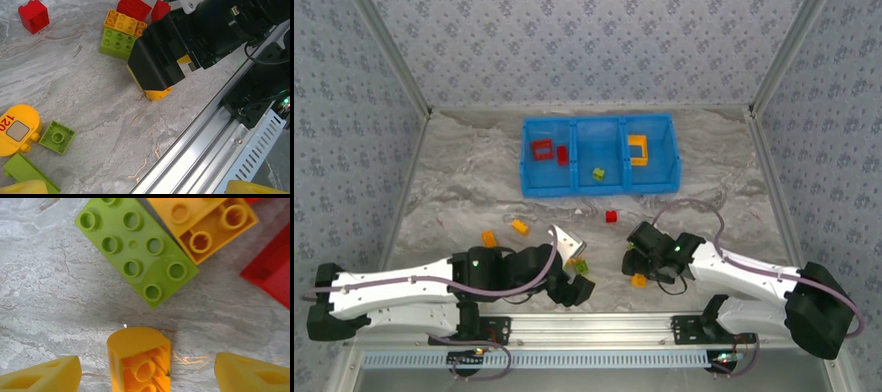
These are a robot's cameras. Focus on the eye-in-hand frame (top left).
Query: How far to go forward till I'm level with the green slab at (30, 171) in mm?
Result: 101mm.
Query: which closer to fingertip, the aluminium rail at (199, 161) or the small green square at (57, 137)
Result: The small green square.
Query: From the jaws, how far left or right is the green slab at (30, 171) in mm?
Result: 112mm left.
